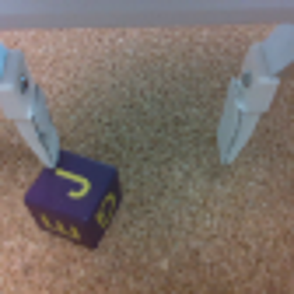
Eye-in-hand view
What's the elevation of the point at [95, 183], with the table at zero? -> Its height is 3.5cm.
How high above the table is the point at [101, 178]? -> It's 3.5cm up.
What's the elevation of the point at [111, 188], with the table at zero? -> It's 2.7cm up.
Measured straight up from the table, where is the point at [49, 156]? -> Its height is 4.2cm.
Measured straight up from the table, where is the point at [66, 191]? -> It's 3.5cm up.
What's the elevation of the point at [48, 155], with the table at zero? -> It's 4.3cm up.
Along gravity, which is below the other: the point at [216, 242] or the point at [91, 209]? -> The point at [216, 242] is lower.
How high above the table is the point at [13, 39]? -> It's 0.0cm up.
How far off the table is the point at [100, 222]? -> It's 1.7cm up.
